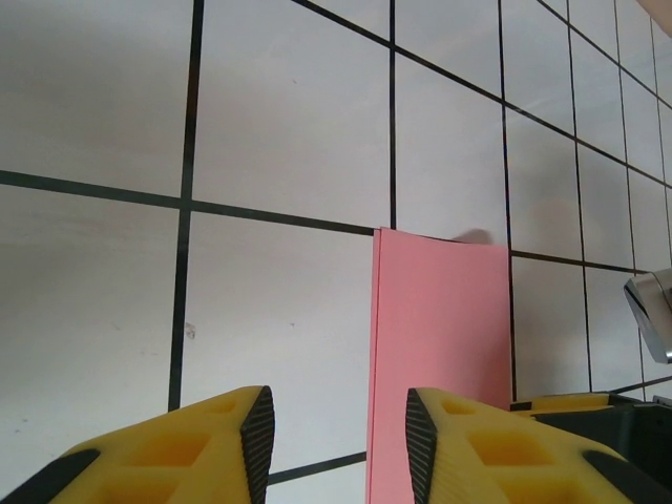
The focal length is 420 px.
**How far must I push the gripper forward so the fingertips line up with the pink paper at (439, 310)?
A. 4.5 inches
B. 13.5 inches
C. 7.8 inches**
A

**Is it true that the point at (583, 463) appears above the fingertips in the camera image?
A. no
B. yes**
A

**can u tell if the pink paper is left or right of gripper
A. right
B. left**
A

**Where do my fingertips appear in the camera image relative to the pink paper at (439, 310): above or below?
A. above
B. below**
B

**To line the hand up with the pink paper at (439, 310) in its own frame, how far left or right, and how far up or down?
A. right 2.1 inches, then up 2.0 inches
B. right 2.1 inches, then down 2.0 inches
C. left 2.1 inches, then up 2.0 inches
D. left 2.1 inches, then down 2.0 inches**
B

